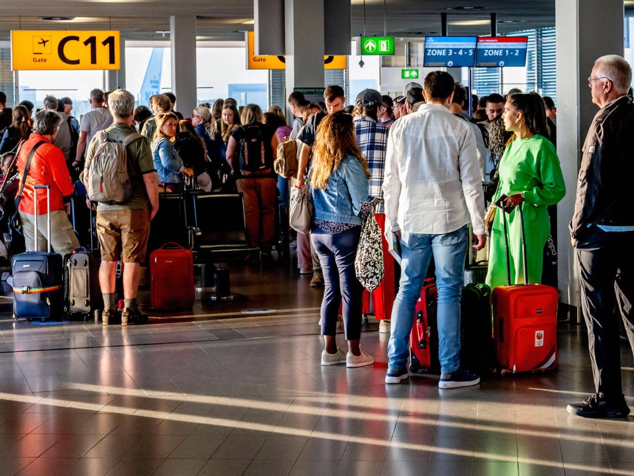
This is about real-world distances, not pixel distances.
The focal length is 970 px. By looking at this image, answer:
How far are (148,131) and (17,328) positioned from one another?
295 centimetres

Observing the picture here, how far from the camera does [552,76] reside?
94.7ft

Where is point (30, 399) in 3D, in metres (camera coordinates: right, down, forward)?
(-1.65, 0.93, 5.56)

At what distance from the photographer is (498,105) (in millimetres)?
9487

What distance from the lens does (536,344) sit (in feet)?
19.3

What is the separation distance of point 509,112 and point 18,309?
4.46 metres

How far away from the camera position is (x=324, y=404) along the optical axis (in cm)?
532

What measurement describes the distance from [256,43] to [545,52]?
17720 mm

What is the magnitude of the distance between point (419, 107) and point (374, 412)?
5.75 ft

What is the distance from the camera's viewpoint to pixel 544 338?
5.92 m

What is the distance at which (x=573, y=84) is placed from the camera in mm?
7587

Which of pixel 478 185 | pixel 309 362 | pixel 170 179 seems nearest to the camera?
pixel 478 185

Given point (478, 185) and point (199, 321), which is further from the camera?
point (199, 321)

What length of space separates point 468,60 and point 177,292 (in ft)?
32.6

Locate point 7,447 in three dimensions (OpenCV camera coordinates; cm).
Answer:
(-148, 100, 464)

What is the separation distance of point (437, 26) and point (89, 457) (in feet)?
71.4

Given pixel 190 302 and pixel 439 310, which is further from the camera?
pixel 190 302

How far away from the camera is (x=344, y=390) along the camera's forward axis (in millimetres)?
5635

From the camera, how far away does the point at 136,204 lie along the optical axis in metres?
7.76

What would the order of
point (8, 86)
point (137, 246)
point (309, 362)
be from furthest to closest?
point (8, 86)
point (137, 246)
point (309, 362)

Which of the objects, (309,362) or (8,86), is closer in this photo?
(309,362)

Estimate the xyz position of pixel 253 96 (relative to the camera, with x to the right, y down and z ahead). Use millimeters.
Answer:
(-2046, -4538, 31169)

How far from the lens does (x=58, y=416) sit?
519cm
